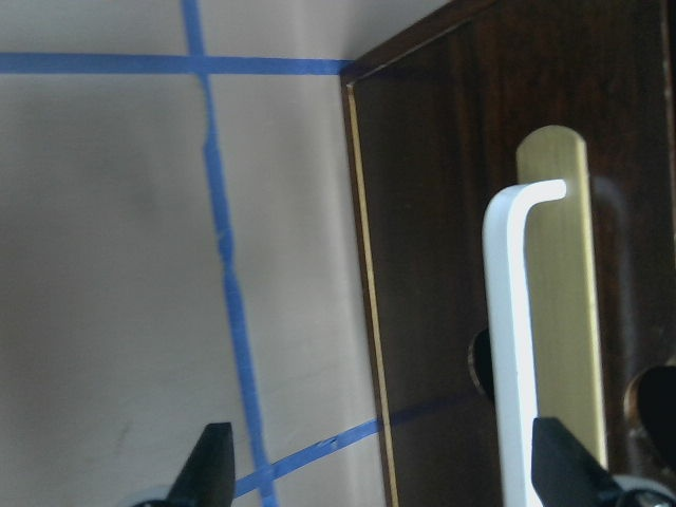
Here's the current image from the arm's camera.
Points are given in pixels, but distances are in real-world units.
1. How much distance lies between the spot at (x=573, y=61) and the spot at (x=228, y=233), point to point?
Just about 19.0 centimetres.
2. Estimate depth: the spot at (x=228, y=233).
Maybe 28.1 centimetres.
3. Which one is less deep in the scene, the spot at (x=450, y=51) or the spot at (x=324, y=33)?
The spot at (x=450, y=51).
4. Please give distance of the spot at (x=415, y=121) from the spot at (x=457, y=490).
The distance is about 20.3 centimetres.
